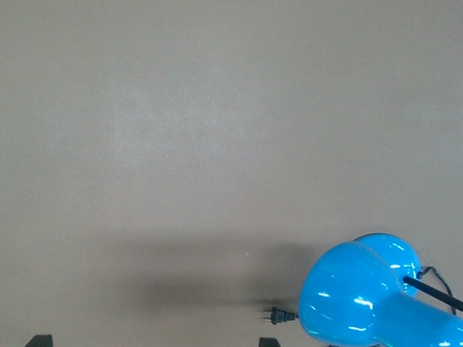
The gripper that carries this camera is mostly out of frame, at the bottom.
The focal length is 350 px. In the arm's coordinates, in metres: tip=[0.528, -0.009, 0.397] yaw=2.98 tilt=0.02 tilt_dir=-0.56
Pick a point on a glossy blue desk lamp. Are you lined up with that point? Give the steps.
Glossy blue desk lamp: at (357, 302)
Spot straight below the gripper: (179, 228)
Gap right in the image ≈ 0.178 m
Gap up in the image ≈ -0.044 m
Image right, in the arm's axes = (cos(yaw), sin(yaw)) = (cos(2.98), sin(2.98)) = (-0.987, 0.161)
Image up, in the arm's axes = (-sin(yaw), cos(yaw)) = (-0.161, -0.987)
Move = gap right * image right + gap up * image up = 0.178 * (-0.987, 0.161) + (-0.044) * (-0.161, -0.987) = (-0.169, 0.072) m
Goal = tip + move = (0.528, -0.009) + (-0.169, 0.072) = (0.359, 0.063) m
Distance to move = sqrt((-0.169)^2 + 0.072^2) = 0.184 m
Lined up (within 0.02 m)? 0.184 >= 0.02, so no
